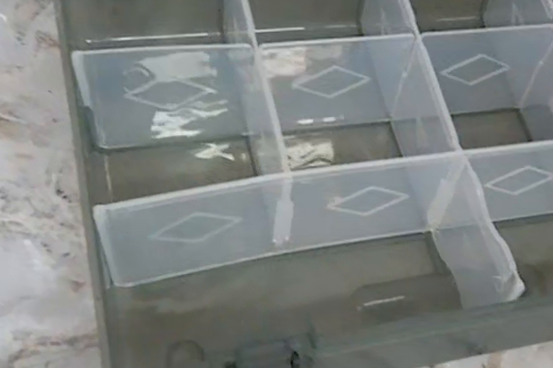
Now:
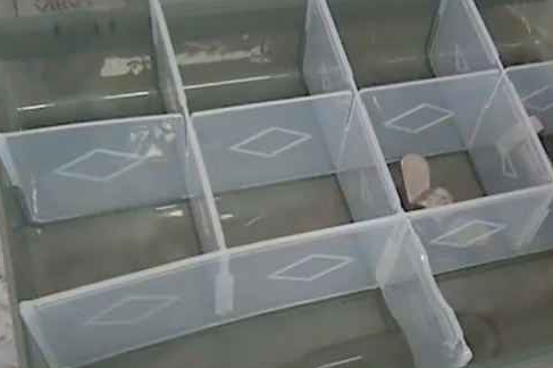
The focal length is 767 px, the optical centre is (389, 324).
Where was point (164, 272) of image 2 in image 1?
[229, 189]
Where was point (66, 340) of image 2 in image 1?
[132, 253]
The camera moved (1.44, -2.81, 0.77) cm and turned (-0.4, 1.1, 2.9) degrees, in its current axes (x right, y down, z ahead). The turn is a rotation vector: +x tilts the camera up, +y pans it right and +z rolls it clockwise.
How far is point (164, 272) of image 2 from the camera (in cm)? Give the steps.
Same point in image 1: (229, 189)
Lens distortion: small, but non-square pixels can throw off triangulation
Depth by eye ≈ 27.6 cm
